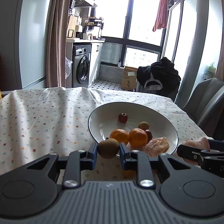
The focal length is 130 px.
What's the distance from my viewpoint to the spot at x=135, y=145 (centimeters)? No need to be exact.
The depth is 25 cm.

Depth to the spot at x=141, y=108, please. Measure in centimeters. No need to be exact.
About 36 cm from the camera.

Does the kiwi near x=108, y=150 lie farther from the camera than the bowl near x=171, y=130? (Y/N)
N

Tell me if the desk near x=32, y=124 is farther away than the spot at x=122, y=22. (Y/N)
N

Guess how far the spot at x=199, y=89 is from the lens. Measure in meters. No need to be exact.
Looks like 1.04 m.

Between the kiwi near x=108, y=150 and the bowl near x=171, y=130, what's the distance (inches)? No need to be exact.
They're about 9 in apart.

